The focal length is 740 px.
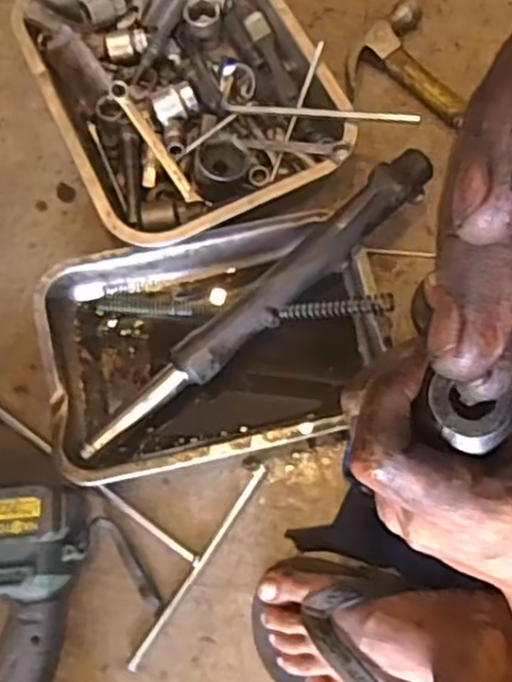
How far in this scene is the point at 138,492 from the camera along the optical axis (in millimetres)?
692

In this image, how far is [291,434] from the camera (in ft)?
2.129

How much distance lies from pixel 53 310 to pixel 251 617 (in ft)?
1.119

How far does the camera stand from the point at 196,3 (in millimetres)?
827

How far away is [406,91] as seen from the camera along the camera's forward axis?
798 mm

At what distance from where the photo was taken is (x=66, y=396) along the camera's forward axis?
67.8 cm

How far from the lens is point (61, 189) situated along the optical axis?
0.803 m

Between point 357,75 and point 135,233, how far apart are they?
309mm

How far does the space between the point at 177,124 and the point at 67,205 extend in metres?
0.145

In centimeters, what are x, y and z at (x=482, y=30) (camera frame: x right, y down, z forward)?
(26.2, -35.8, 83.1)

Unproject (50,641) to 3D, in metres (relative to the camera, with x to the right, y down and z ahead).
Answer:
(-0.164, 0.242, 0.619)

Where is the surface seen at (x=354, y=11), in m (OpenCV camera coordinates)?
(0.117, -0.388, 0.856)

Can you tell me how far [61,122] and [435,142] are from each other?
1.279 ft

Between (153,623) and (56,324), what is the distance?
29.1 centimetres

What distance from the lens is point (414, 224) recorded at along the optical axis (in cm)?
75.0

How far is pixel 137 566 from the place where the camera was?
2.196 ft

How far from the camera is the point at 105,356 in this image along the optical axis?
0.725 metres

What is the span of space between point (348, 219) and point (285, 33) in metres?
0.256
